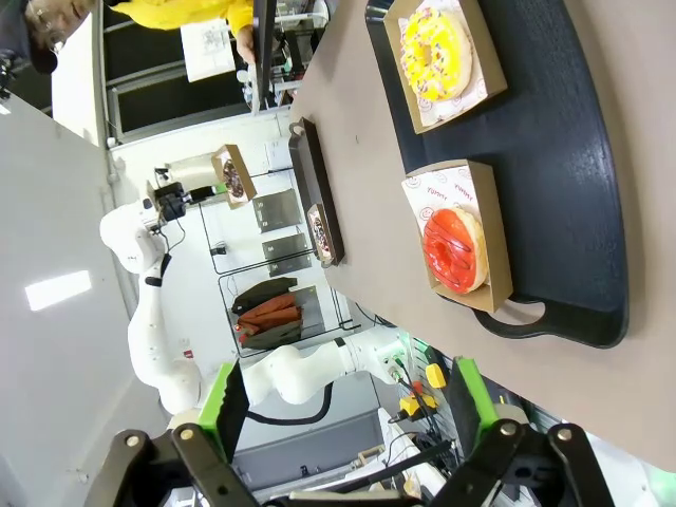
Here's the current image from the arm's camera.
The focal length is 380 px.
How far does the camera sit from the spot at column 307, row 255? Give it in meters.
4.61 m
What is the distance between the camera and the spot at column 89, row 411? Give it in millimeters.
2302 mm
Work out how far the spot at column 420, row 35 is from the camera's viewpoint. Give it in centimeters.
31 cm
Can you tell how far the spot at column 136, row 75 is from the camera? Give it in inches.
150 in
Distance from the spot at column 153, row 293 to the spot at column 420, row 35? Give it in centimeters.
86 cm
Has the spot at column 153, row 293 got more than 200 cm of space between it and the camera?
No
